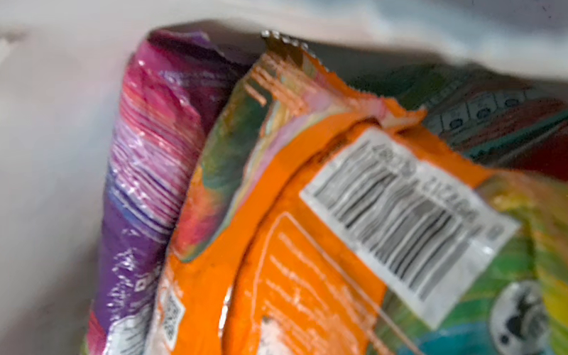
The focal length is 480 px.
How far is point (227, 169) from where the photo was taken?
0.380 ft

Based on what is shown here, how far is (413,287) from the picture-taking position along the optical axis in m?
0.072

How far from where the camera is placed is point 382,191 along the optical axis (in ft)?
0.271

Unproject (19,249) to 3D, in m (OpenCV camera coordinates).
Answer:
(-0.070, 0.020, 0.142)

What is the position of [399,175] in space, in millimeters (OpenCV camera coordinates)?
(20, 0, 83)

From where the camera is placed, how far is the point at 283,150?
0.331 ft

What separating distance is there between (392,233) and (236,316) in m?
0.040

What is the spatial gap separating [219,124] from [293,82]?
0.022 m

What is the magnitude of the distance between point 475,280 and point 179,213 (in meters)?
0.089

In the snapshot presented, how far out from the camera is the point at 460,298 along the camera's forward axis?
0.222ft

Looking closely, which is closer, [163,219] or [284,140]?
[284,140]

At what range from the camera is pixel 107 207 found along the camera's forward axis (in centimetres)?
14.0

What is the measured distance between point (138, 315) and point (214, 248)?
49mm

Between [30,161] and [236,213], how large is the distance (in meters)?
0.054

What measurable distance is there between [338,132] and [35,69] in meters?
0.058

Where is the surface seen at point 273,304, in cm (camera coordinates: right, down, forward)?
(-0.2, 2.3, 9.2)

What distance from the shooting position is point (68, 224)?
150 mm

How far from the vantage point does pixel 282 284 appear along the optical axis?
0.091m

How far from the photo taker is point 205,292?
10.8 centimetres
